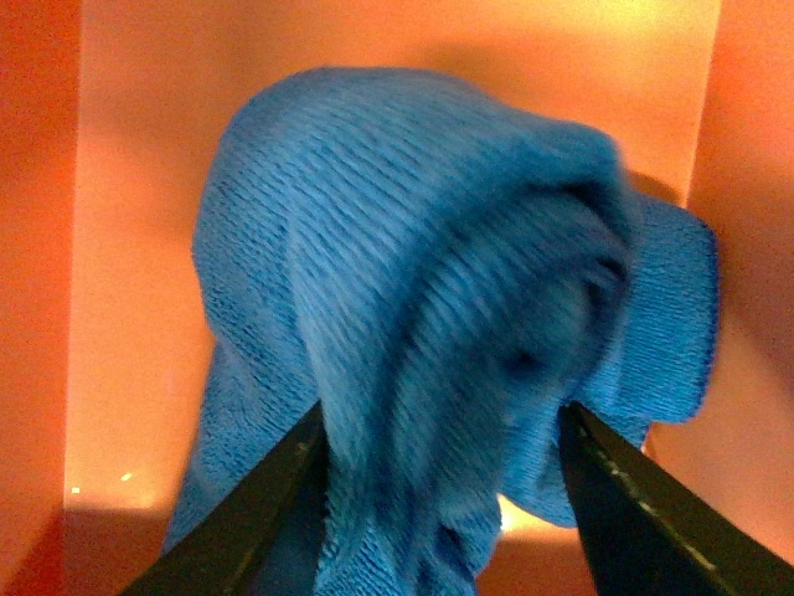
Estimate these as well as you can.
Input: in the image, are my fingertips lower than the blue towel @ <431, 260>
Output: Yes.
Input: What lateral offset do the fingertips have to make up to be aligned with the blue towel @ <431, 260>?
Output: Estimate: 3 mm to the left.
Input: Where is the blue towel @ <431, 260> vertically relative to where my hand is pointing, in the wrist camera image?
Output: 39 mm up in the tool frame.
